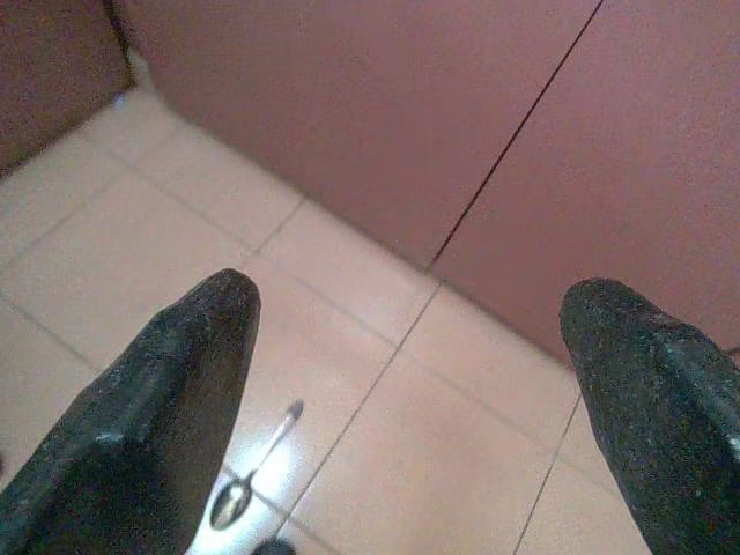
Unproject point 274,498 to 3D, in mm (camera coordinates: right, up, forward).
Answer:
(-133, -322, 656)

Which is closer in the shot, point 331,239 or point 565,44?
point 565,44

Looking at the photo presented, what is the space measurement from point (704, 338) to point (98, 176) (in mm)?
958

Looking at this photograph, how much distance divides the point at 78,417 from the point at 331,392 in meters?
0.692

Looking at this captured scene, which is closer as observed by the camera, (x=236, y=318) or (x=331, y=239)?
(x=236, y=318)

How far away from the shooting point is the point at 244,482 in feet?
2.166

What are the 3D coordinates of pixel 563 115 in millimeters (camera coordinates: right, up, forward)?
(184, 148, 434)

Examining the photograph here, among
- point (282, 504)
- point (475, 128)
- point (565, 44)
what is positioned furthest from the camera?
point (282, 504)

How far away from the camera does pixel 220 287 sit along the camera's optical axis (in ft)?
0.292

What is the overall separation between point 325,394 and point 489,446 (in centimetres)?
27.2

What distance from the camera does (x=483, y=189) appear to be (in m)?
0.560

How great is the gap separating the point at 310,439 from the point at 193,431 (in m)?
0.671

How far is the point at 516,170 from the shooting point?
0.512m

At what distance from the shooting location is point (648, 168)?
1.399ft

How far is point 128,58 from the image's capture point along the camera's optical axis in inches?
35.03

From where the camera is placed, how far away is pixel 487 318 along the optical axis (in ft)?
2.701

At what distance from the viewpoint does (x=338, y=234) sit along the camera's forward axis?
84.3 centimetres

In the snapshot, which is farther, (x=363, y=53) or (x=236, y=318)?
(x=363, y=53)

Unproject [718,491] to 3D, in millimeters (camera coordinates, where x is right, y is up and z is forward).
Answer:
(43, -27, 56)

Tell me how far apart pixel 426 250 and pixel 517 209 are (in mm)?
226

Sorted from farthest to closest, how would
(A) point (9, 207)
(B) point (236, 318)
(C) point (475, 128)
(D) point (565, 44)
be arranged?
(A) point (9, 207)
(C) point (475, 128)
(D) point (565, 44)
(B) point (236, 318)

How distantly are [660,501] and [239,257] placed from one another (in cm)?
78.2

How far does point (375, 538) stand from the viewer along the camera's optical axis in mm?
652
